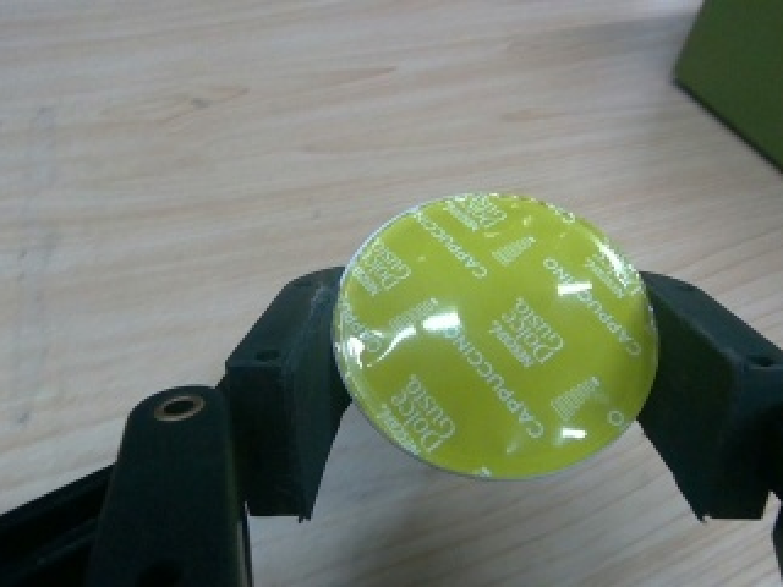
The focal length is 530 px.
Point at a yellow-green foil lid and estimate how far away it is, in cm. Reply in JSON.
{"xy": [497, 336], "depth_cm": 7.6}
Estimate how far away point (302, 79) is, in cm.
25.2
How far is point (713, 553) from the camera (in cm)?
13.7
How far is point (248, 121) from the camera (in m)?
0.23
